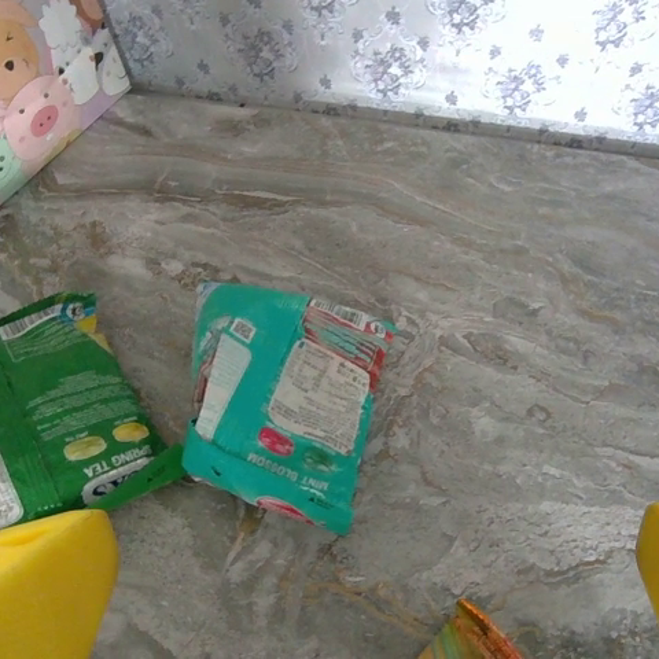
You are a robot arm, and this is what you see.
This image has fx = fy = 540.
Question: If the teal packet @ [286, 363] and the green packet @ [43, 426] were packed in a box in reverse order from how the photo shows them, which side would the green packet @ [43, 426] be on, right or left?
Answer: Right

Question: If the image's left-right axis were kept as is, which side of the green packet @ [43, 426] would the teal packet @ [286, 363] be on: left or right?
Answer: Right

